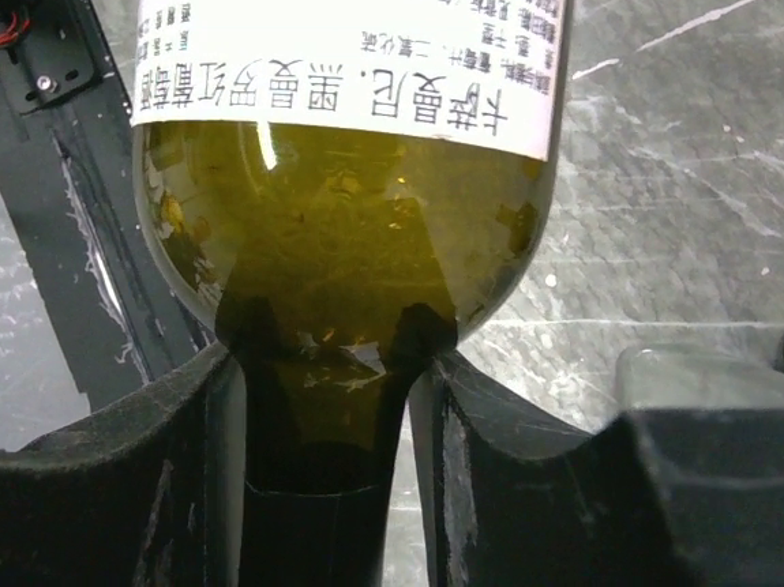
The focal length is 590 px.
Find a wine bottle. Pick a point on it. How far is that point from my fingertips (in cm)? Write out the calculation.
Where the fingertips would meet: at (336, 331), depth ≈ 14.9 cm
Wine bottle: at (347, 117), depth ≈ 9.9 cm
Ahead = object depth - fingertip depth = 9.9 - 14.9 = -5.0 cm
Right of the fingertips ≈ 0.4 cm
Down from the fingertips ≈ -4.2 cm
Straight-line distance = √(ahead² + right² + down²) = √((-5.0)² + 0.4² + (-4.2)²) = 6.5 cm
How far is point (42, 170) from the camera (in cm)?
43.6
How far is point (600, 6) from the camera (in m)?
0.383
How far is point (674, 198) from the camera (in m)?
0.377
